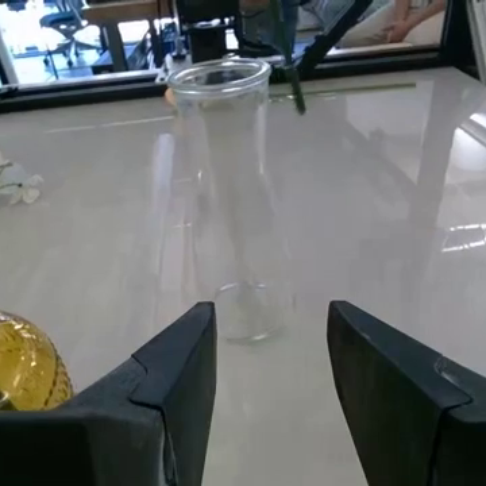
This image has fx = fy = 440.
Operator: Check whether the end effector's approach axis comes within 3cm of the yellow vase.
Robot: No
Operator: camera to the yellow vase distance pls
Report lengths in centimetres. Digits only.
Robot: 12
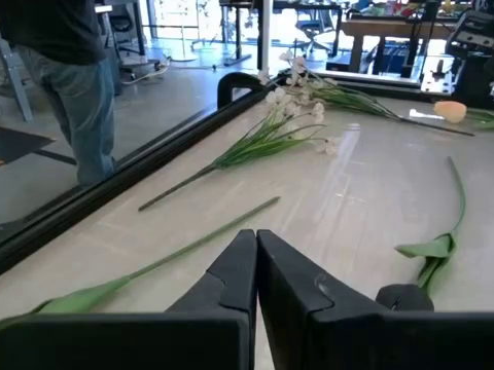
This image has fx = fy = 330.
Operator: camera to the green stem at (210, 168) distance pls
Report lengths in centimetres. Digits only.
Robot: 43
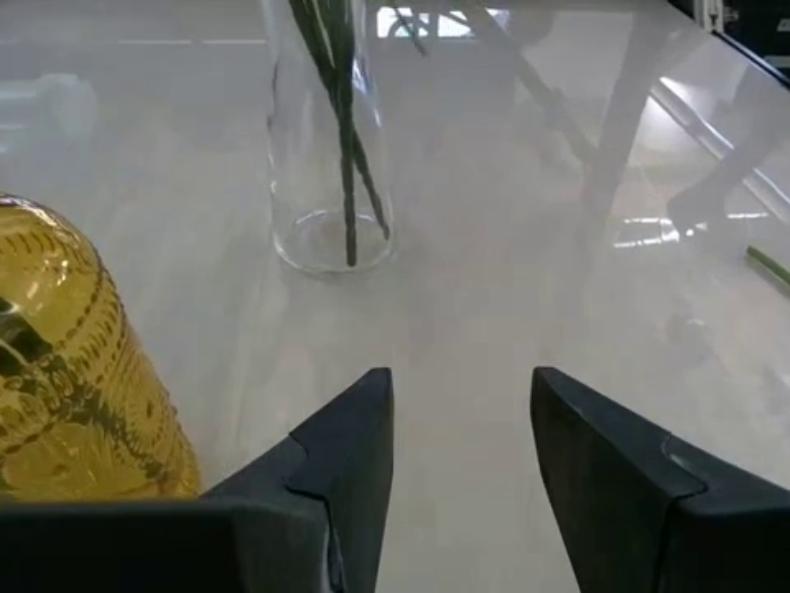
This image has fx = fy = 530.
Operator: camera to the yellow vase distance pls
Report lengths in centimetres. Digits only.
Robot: 10
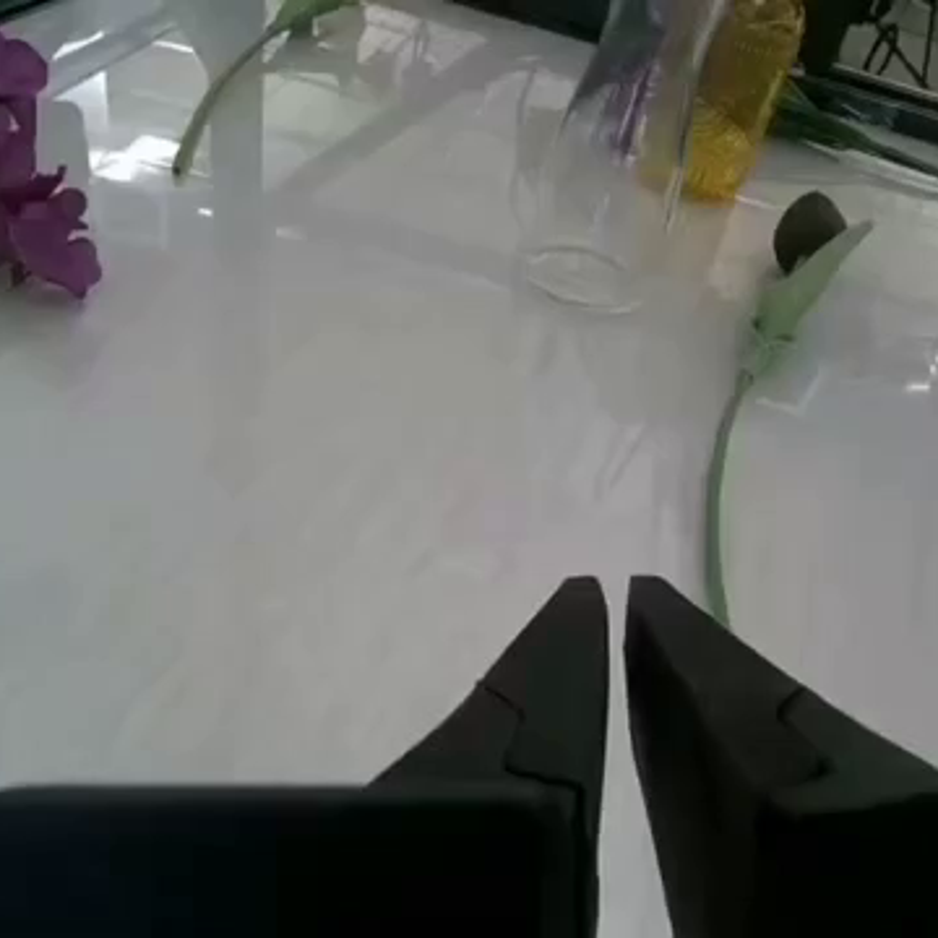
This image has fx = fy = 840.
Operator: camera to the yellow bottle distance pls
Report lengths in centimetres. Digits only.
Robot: 44
